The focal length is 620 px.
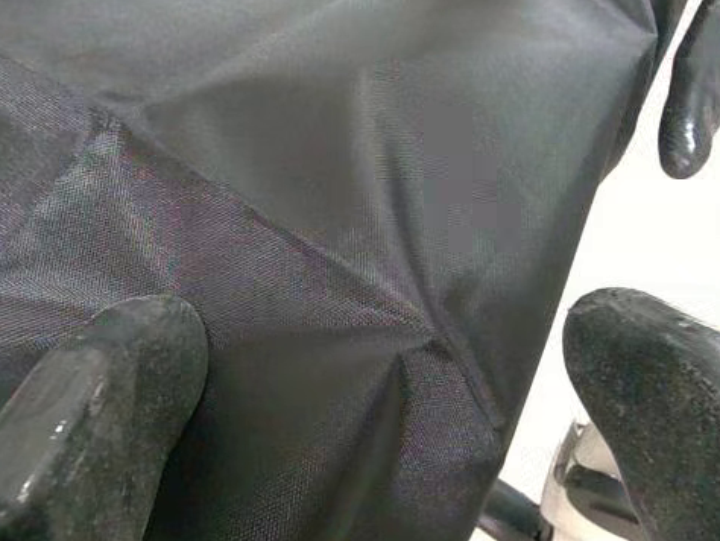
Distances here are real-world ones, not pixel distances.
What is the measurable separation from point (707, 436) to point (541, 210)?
2.96 inches

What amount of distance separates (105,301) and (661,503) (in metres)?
0.089

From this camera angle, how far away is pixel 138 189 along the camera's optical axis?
11.4 cm

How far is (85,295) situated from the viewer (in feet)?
0.338

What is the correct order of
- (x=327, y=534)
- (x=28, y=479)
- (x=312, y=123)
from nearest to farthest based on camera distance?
(x=28, y=479), (x=327, y=534), (x=312, y=123)

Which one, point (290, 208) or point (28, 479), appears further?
point (290, 208)

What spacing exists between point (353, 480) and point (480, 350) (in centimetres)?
3.4

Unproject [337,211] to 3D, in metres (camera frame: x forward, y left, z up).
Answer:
(0.118, 0.004, 0.011)

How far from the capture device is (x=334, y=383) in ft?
0.353

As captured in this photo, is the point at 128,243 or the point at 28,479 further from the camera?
the point at 128,243

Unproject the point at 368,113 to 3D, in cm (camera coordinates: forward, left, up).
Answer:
(13.1, -0.2, 3.3)

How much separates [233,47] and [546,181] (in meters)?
0.077

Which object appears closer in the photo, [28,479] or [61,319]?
[28,479]

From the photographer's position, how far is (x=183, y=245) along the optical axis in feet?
0.366

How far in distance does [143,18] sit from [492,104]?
0.273ft

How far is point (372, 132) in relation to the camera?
12.8cm

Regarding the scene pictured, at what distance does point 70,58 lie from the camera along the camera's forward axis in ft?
0.407

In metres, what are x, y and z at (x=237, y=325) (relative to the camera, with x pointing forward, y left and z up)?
(0.112, 0.022, -0.010)

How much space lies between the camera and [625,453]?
3.49 inches

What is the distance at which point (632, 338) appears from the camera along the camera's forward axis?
0.277 ft

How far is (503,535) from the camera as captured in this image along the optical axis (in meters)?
0.724

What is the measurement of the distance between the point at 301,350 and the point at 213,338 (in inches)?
0.64

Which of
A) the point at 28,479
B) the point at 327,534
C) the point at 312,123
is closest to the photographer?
the point at 28,479
